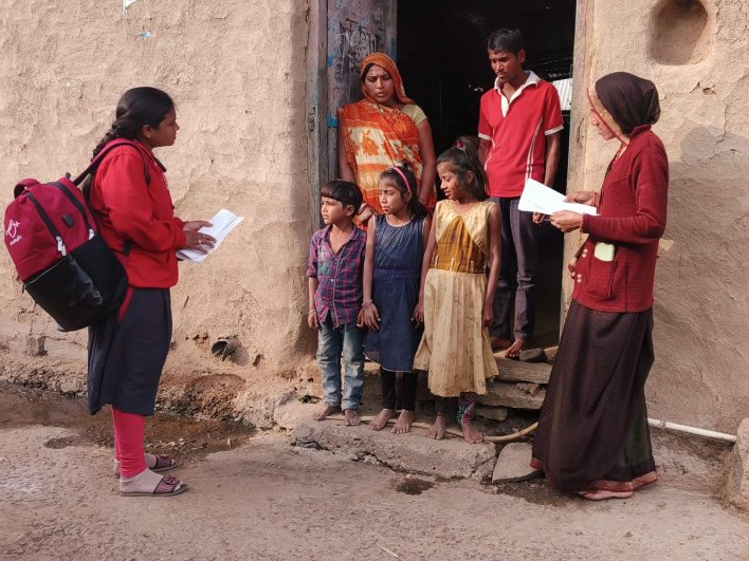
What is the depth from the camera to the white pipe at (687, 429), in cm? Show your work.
Edges: (648, 422), (737, 440)
Physical size across the view ≈ 39.1 cm
Apparent size = √((737 - 648)² + (440 - 422)²) = 91 px
Focal length ≈ 750 px
Distance = focal length · physical size / apparent size = 750 · 39.1 / 91 = 322.3 cm
